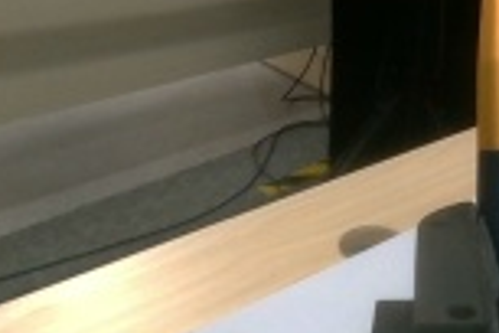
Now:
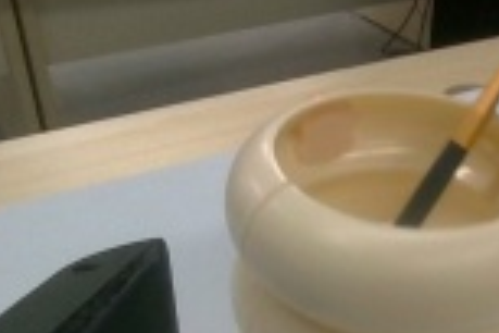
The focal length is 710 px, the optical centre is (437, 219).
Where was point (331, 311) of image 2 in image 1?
out of view
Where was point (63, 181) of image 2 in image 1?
out of view
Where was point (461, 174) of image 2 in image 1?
out of view
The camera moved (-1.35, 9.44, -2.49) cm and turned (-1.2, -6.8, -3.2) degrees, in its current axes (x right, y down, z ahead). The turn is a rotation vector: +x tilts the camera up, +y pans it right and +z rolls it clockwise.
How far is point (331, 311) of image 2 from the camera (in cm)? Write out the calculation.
Same point in image 1: out of view, so can't triangulate
Estimated depth ≈ 17.7 cm
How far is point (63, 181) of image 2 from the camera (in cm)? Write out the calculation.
Same point in image 1: out of view, so can't triangulate
Estimated depth ≈ 37.2 cm
